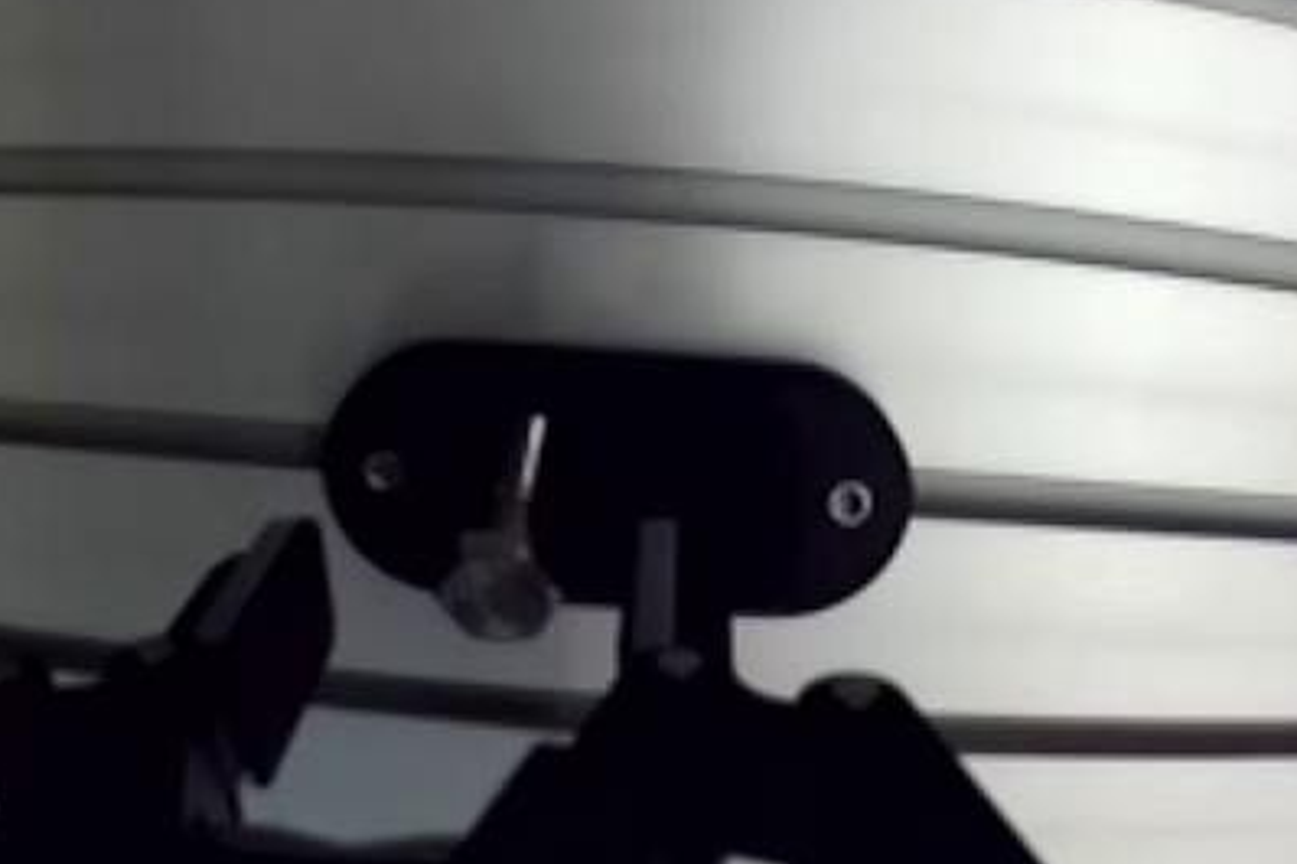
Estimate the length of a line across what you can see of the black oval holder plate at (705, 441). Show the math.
True span ≈ 10.4 cm
Opposite edges: (323, 459), (911, 497)
Span in pixels = √((911 - 323)² + (497 - 459)²) = 589 px
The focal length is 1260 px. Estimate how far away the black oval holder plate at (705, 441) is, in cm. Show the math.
Depth = focal length × true span / span in pixels = 1260 × 10.4 / 589 = 22.2 cm
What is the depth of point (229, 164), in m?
0.215
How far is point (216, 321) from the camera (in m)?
0.218
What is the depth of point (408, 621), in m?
0.235
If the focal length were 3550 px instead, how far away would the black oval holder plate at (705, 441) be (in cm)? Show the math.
Depth = focal length × true span / span in pixels = 3550 × 10.4 / 589 = 62.7 cm
